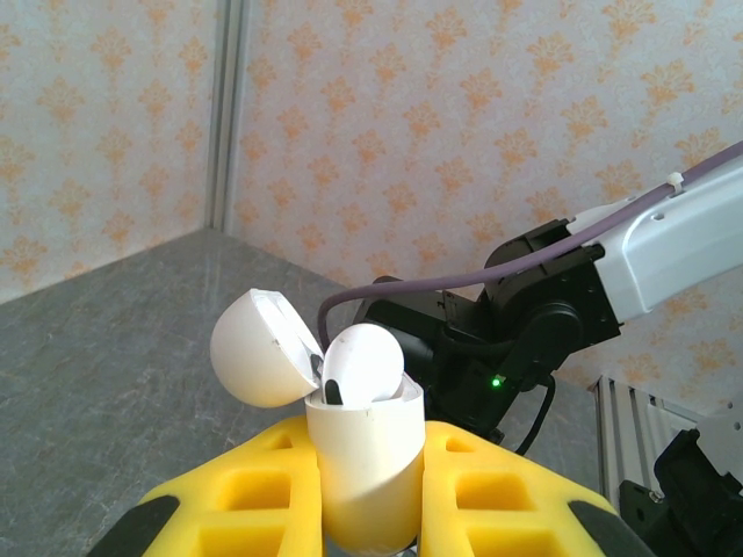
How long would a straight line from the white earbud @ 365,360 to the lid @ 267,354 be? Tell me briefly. Around 0.7 inches.
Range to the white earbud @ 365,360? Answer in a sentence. I'd say 3.1 inches.
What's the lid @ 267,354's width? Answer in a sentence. It measures about 0.7 inches.
